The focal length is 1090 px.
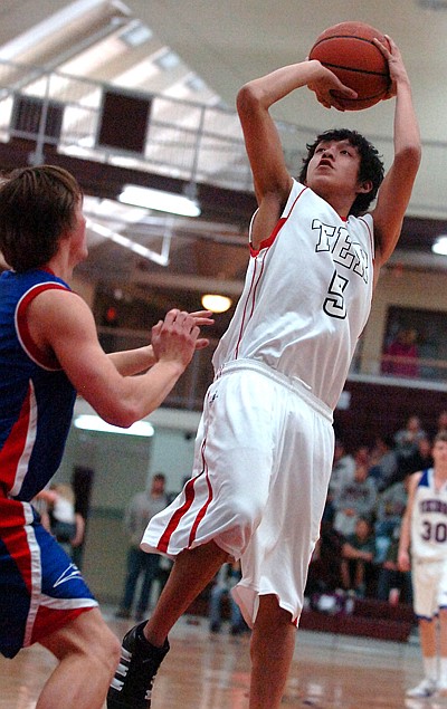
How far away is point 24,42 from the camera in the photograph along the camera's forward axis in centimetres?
2002

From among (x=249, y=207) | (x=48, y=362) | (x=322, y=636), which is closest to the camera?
(x=48, y=362)

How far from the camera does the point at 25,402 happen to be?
102 inches

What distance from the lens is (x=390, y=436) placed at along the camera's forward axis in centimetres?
1869

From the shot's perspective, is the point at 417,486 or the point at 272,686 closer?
the point at 272,686

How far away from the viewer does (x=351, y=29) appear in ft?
13.1

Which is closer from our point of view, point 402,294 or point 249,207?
point 249,207

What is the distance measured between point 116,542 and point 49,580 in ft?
46.9

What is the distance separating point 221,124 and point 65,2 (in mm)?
4167

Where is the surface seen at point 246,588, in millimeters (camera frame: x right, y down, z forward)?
(73, 745, 3449)

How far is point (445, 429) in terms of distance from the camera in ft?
53.4

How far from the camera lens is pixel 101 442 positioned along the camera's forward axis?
16859 mm

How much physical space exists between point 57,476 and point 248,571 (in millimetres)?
13621

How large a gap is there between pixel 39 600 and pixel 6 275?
0.81m

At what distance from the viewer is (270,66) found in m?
18.8

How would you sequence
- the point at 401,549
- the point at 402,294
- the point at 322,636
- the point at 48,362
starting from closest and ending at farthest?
the point at 48,362, the point at 401,549, the point at 322,636, the point at 402,294

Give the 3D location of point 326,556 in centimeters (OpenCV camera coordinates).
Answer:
(137, 268, 1441)

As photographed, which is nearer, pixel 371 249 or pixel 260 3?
pixel 371 249

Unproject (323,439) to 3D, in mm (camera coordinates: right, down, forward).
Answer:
(324, 275, 3523)

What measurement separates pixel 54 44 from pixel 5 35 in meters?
1.40

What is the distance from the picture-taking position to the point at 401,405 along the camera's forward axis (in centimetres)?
1892

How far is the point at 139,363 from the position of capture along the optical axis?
10.2 feet

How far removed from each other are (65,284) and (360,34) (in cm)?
182
